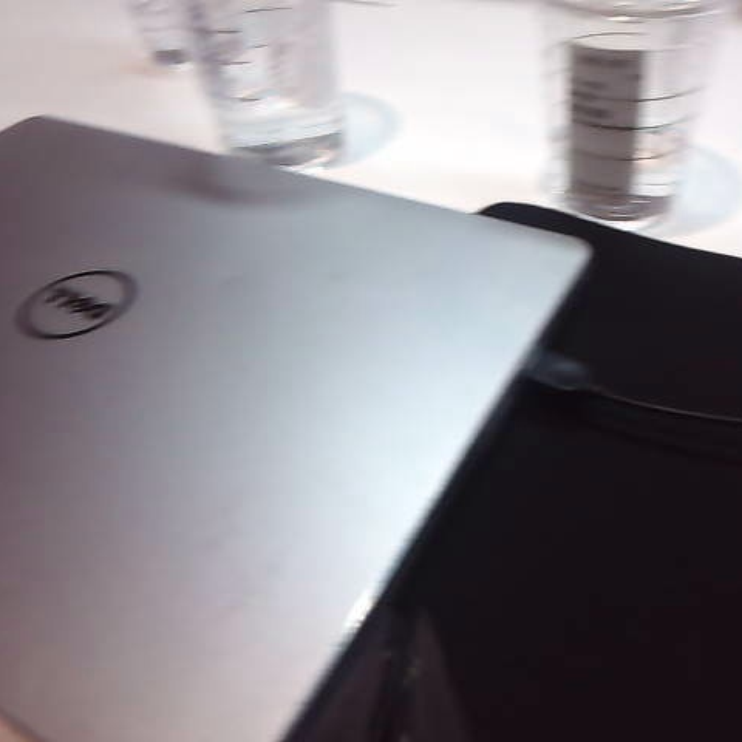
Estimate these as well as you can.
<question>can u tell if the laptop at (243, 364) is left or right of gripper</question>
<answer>left</answer>
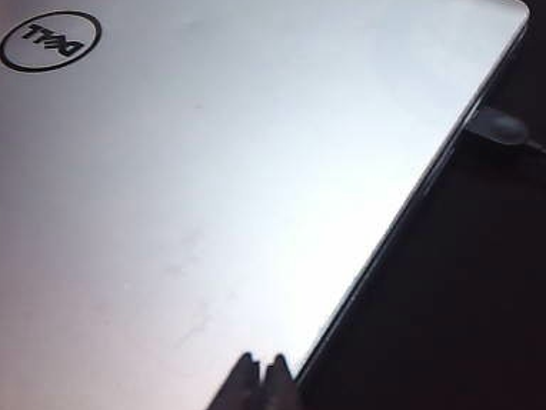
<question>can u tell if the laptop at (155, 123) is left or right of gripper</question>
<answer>left</answer>
